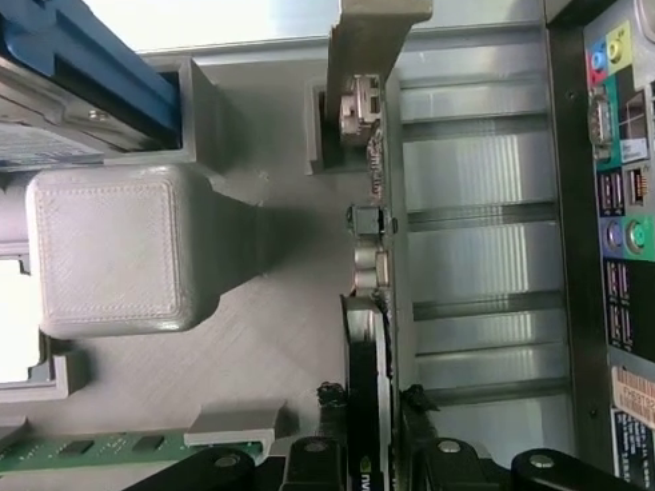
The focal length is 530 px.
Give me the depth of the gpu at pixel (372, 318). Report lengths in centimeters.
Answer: Estimated at 14.3 cm.
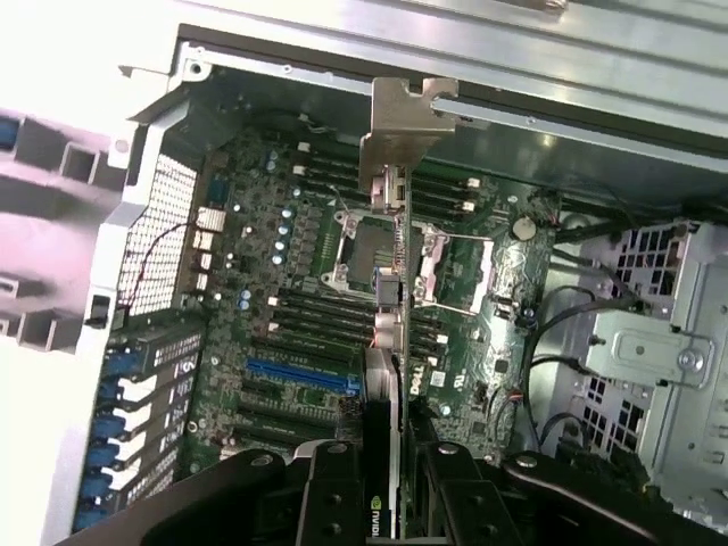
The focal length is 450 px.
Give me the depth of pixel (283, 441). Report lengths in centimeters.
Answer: Estimated at 39.8 cm.
